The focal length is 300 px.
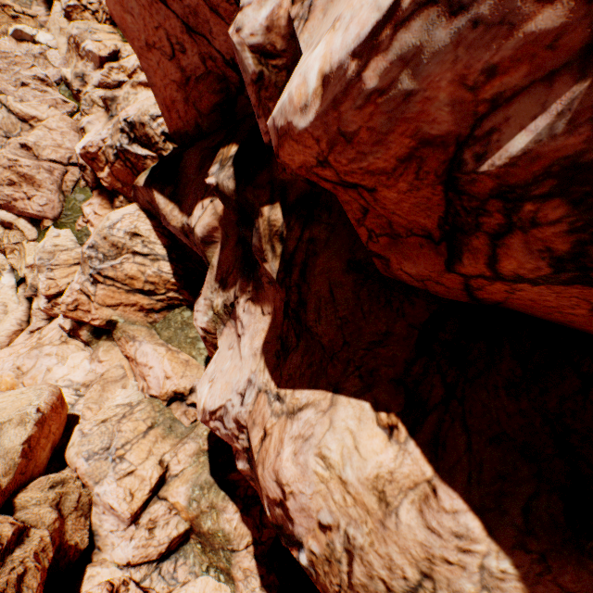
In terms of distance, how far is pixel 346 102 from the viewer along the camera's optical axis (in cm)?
522

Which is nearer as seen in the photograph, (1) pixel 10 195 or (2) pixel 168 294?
(2) pixel 168 294

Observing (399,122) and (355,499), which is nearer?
(399,122)

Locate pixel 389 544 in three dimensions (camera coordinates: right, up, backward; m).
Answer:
(2.26, -6.01, -7.18)

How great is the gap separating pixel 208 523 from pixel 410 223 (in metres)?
23.8

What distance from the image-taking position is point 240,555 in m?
20.5

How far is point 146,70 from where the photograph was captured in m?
21.8

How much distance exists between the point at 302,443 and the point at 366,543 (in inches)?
116

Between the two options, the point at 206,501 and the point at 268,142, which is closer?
the point at 268,142

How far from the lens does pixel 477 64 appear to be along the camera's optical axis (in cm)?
398

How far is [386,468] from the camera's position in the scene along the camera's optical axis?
762 centimetres

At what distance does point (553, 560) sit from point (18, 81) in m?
54.3

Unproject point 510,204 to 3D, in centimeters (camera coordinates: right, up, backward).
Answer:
(330, 142, -456)

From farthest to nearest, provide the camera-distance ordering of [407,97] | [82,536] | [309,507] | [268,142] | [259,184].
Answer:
[82,536]
[259,184]
[268,142]
[309,507]
[407,97]

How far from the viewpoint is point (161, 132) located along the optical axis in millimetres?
27016

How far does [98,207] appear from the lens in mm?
31938

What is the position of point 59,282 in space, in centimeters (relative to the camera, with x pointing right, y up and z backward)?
(-2439, 148, -3055)

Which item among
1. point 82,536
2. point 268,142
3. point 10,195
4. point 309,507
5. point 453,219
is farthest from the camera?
point 10,195

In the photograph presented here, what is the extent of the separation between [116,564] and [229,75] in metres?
33.0

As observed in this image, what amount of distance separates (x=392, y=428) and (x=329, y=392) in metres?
2.31

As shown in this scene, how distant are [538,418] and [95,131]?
142 feet

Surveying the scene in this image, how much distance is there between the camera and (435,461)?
23.2 feet

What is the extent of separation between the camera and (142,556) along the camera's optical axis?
771 inches
